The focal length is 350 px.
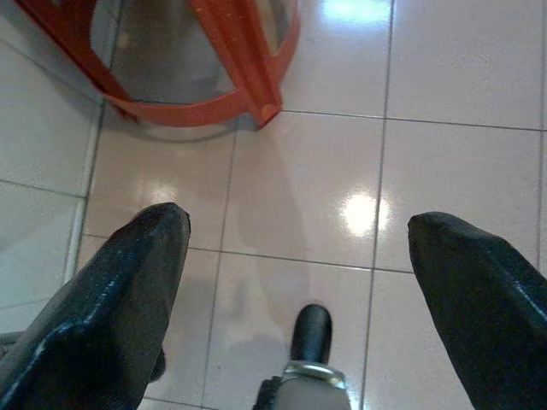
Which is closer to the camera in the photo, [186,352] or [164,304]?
[164,304]

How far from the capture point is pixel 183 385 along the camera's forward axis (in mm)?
639

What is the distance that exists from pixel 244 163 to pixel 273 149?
0.063m

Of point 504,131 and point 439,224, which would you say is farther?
point 504,131

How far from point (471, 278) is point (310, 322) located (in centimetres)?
57.2

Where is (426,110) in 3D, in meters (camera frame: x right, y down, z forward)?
(0.288, -0.170, 0.651)

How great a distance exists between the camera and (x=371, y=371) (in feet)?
1.961

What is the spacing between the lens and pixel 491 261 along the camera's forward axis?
67 millimetres

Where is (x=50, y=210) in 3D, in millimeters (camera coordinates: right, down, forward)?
(-417, 18, 650)

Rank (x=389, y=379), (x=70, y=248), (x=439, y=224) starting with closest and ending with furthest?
(x=439, y=224), (x=389, y=379), (x=70, y=248)

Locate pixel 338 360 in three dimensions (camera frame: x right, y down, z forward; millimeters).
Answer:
(114, 279, 608)

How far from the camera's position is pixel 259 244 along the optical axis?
2.156ft

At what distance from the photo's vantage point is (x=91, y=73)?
592 mm

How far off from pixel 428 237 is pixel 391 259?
0.570m

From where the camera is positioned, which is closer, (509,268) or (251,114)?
(509,268)

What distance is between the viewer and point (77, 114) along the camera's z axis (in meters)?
0.700

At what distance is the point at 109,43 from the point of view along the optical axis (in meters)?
0.750

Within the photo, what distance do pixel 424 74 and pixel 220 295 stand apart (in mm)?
570

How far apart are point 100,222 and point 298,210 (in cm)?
39.4

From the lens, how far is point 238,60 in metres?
0.489

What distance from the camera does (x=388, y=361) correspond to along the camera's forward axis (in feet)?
1.965

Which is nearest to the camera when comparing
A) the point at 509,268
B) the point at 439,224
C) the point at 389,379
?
the point at 509,268
